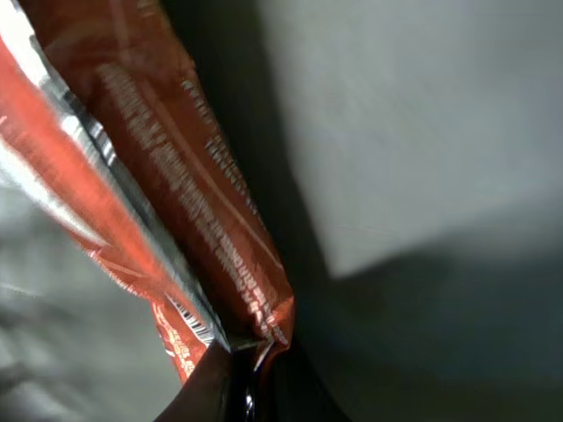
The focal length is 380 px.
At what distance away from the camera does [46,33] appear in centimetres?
6.1

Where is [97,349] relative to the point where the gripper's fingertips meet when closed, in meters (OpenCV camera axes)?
(-0.050, 0.010, 0.022)

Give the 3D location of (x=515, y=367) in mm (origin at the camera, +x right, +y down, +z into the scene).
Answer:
(50, 33, 85)

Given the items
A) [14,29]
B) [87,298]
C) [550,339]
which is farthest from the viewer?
[87,298]

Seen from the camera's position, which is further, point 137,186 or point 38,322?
point 38,322

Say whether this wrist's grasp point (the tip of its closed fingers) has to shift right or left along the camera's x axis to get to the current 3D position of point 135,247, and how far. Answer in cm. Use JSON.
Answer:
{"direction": "left", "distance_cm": 2.1}

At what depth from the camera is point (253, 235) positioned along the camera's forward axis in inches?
3.03

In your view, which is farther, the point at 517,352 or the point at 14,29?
the point at 517,352

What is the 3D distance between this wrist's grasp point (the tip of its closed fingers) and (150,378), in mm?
43

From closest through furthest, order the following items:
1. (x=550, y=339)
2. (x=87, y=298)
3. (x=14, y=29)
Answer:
(x=14, y=29), (x=550, y=339), (x=87, y=298)

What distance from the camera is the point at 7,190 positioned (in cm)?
10.0

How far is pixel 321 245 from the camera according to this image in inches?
3.32

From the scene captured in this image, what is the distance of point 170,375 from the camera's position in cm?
11.4

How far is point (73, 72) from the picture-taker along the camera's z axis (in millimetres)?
64

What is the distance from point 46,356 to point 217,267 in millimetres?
91

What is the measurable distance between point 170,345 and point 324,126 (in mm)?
63

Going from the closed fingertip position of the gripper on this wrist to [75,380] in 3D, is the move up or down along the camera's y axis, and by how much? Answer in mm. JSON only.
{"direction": "down", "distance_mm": 24}

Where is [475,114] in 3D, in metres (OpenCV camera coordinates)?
(0.033, -0.017, 0.068)

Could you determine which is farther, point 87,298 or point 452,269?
point 87,298

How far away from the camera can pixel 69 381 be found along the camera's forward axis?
0.12 m

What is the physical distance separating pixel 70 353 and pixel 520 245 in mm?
129

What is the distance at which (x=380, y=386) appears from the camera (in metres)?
0.09

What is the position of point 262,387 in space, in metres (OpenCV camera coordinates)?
(-0.004, 0.035, 0.074)

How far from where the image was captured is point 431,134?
0.07m

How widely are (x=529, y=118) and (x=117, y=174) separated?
7.2 cm
